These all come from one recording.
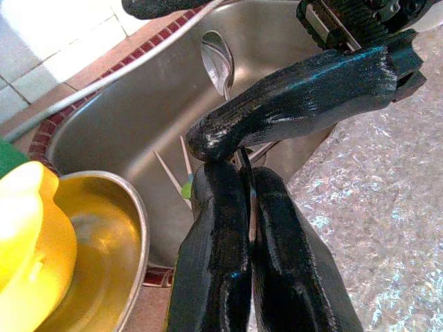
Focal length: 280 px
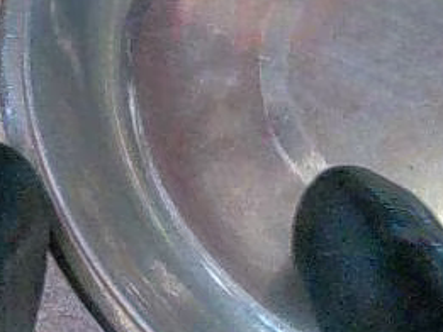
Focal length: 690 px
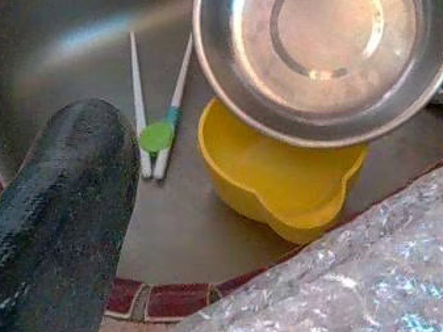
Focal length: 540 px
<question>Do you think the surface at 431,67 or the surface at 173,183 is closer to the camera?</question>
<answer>the surface at 431,67</answer>
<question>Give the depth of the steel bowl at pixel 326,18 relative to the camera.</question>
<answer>33.4 centimetres</answer>
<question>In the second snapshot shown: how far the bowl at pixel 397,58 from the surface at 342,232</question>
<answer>6.5 centimetres</answer>
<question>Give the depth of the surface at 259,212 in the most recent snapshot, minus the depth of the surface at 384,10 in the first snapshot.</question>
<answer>21.8 centimetres</answer>
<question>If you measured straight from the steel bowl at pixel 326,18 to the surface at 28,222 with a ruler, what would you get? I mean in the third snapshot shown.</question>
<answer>29.8 centimetres</answer>
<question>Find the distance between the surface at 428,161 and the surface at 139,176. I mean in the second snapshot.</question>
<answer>5.5 centimetres</answer>
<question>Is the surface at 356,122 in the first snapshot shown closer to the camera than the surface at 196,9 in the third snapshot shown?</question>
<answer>yep</answer>
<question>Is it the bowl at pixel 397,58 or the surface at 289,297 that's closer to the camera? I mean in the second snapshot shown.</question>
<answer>the surface at 289,297</answer>
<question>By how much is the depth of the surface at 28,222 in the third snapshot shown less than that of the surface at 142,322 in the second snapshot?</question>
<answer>3.4 centimetres</answer>
